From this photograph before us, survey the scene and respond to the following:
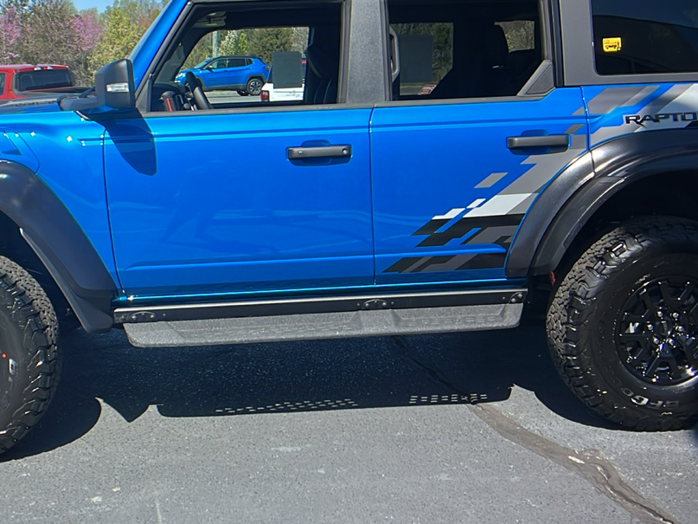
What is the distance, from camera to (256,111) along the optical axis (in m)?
3.52

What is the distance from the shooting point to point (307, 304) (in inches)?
143

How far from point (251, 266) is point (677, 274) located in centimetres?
187

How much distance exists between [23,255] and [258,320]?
1.21 meters

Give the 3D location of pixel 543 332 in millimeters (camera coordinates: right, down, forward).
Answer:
(1221, 438, 5259)

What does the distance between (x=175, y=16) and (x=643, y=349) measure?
8.38ft

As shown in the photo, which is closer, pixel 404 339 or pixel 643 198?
pixel 643 198

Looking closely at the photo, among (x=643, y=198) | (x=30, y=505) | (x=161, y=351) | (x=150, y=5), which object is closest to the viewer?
(x=30, y=505)

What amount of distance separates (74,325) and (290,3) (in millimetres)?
2067

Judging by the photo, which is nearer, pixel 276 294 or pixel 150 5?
pixel 276 294

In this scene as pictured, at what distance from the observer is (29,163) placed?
337cm

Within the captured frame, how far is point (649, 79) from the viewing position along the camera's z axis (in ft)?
12.1

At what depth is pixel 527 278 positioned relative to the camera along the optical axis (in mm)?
3762

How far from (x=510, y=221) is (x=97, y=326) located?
1.86m

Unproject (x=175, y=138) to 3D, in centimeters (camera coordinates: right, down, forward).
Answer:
(-73, -52, 341)

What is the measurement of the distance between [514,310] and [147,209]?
1683 mm

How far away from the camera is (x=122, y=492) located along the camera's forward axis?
3.28 m

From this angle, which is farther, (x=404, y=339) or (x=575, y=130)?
(x=404, y=339)

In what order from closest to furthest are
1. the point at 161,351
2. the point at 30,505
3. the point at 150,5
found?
the point at 30,505 < the point at 161,351 < the point at 150,5

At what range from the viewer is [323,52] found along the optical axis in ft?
13.0

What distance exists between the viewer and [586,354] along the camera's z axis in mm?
3666

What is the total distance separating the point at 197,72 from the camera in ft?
13.2

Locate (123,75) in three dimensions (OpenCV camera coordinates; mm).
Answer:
(-916, -755, 3274)
